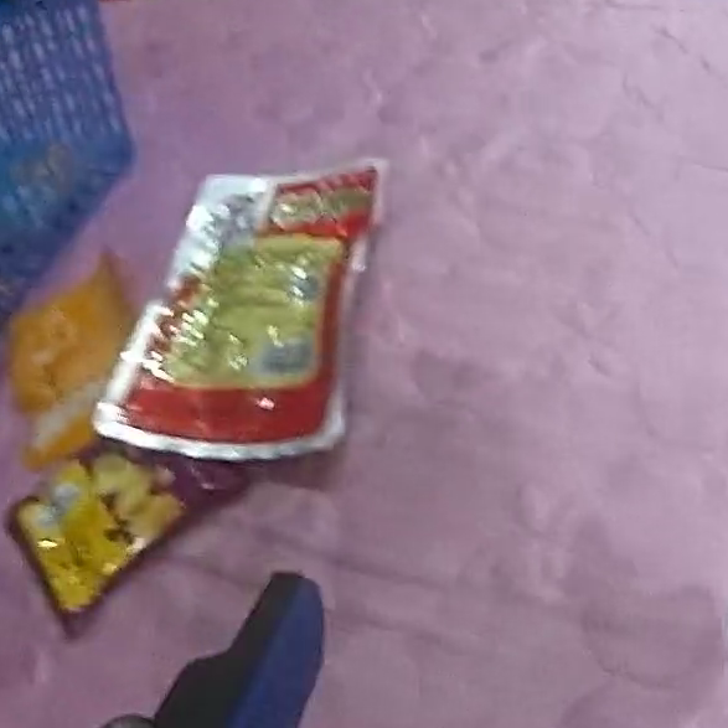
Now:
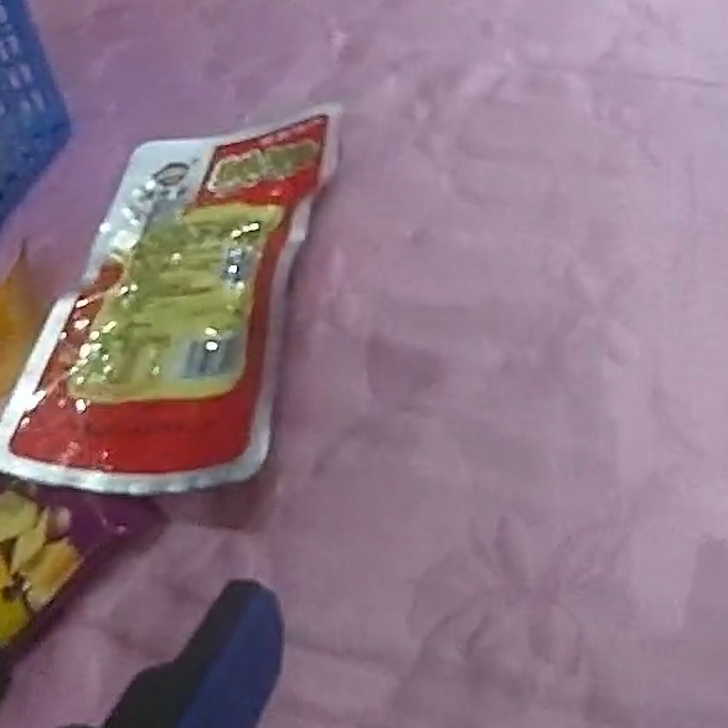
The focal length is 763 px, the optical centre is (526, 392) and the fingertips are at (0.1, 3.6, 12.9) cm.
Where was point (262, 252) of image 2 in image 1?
[328, 278]
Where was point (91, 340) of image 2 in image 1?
[178, 337]
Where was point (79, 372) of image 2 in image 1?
[172, 362]
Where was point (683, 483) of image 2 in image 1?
[655, 463]
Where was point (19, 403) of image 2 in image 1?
[119, 384]
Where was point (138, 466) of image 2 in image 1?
[231, 437]
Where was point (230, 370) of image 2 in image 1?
[304, 367]
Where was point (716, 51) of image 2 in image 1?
[693, 132]
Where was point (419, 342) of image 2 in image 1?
[455, 354]
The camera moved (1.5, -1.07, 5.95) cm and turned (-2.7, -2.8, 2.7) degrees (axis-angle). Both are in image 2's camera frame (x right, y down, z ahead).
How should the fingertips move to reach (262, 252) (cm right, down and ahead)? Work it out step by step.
Same point in image 1: (328, 278)
Lens distortion: large, but it mostly cancels out here
With the camera's turn undone = (328, 278) rotated by (2.7, 2.8, -2.7) degrees = (360, 251)
Disparity in x = 360 - 262 = 98 px
Pixels from centre = 360 - 526 = -166 px
Depth = (focal length · move right - pixels from centre · move ahead) / disparity = (763 · 1.5 - (-166) · 5.95) / 98 = (1144.5 - (-987.7)) / 98 = 2132.2 / 98 = 21.8 cm
Right of the camera ≈ -7.9 cm
Down from the camera ≈ -4.2 cm
Offset = (right, down, depth) - fingertips = (-7.9, -4.2, 21.8) - (0.1, 3.6, 12.9) = (-8.0, -7.8, 8.9) cm
Between the fingers? no
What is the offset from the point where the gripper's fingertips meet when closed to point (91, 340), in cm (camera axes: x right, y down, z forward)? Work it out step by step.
Same point in image 1: (178, 337)
Lens distortion: too large to triangulate
Estimated depth ≈ 19.5 cm
Right of the camera ≈ -12.6 cm
Down from the camera ≈ -1.5 cm
Offset = (right, down, depth) - fingertips = (-12.6, -1.5, 19.5) - (0.1, 3.6, 12.9) = (-12.7, -5.1, 6.6) cm
Between the fingers? no
